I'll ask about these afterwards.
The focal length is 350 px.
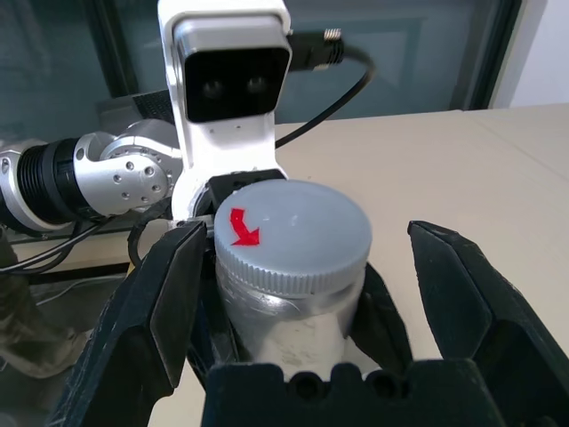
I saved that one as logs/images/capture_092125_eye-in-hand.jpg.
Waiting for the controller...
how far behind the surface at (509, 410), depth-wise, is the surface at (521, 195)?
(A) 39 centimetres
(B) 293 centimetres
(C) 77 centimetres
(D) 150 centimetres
(A) 39 centimetres
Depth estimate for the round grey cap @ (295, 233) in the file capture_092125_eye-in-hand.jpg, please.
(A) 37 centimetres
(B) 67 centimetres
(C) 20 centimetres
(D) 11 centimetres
(D) 11 centimetres
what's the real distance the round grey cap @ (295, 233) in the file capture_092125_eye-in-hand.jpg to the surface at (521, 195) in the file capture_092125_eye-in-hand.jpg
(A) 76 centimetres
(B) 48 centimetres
(B) 48 centimetres
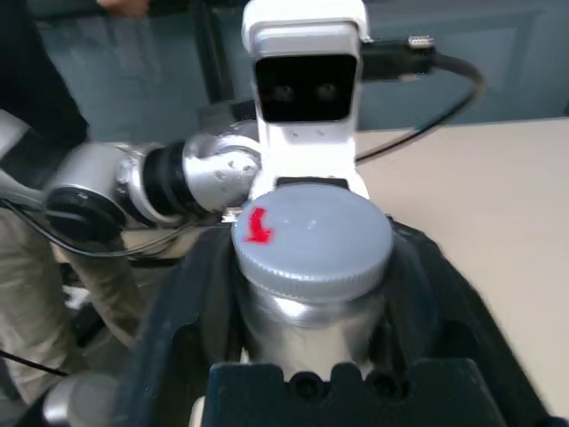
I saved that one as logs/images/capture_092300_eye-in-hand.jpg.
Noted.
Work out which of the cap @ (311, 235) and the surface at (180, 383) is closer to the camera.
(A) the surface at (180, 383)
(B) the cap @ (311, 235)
(A) the surface at (180, 383)
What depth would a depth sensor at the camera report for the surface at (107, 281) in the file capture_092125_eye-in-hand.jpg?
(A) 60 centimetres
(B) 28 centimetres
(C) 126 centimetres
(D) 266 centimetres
(C) 126 centimetres
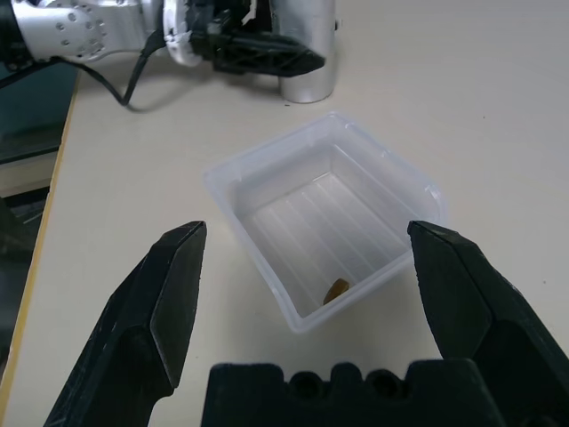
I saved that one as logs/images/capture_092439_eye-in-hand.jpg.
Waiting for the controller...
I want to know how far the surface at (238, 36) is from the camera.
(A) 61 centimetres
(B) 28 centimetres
(B) 28 centimetres
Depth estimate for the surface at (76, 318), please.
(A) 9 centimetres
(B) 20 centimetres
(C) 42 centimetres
(B) 20 centimetres
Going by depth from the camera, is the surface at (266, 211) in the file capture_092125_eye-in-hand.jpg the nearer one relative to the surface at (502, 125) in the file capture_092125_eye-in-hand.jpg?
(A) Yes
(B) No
(A) Yes
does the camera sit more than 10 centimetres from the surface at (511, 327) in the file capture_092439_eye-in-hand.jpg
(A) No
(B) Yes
(A) No
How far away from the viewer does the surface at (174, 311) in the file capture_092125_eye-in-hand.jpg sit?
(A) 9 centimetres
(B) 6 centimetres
(A) 9 centimetres
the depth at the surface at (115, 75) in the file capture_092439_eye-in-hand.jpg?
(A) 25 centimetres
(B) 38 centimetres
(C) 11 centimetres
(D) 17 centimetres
(B) 38 centimetres
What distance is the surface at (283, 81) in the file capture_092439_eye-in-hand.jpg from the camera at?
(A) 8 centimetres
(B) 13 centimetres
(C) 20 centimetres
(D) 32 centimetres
(D) 32 centimetres
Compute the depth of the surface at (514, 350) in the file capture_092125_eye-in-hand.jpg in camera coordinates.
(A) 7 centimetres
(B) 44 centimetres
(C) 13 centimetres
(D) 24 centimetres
(A) 7 centimetres
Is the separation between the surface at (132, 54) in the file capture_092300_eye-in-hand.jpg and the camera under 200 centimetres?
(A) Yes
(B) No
(A) Yes
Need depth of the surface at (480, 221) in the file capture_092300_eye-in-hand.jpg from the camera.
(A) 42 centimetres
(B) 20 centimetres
(A) 42 centimetres
